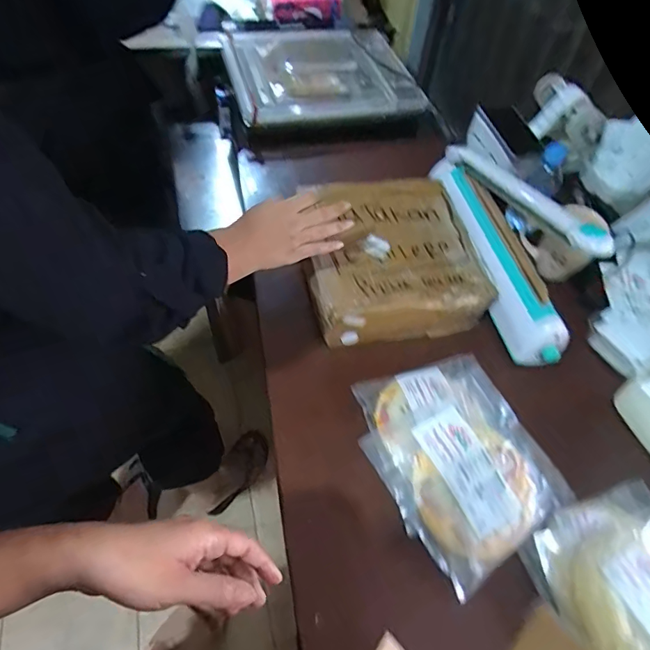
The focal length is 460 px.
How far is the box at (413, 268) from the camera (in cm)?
73.7
